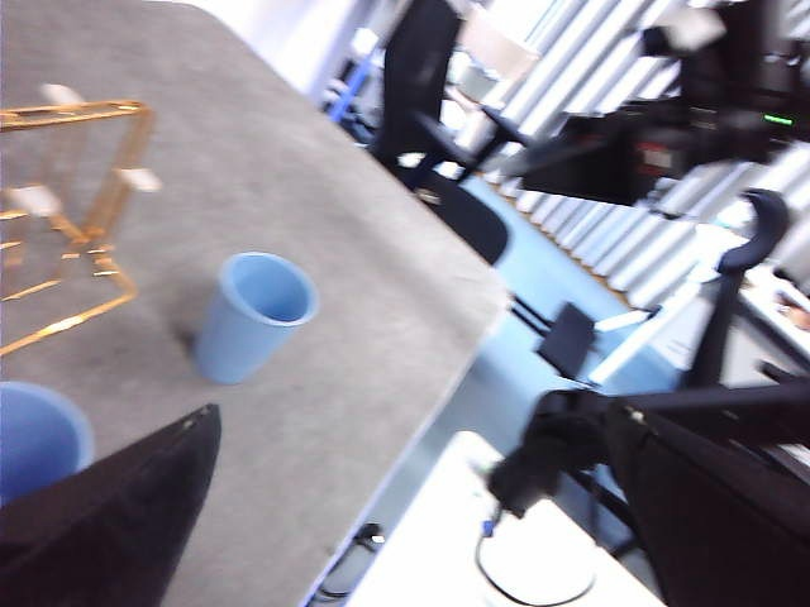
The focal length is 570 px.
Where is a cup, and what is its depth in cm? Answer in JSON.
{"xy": [253, 316], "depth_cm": 47.1}
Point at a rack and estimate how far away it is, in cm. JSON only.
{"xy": [68, 214], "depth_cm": 56.2}
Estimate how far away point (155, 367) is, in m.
0.508
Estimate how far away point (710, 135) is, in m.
0.388
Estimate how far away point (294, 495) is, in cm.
50.1
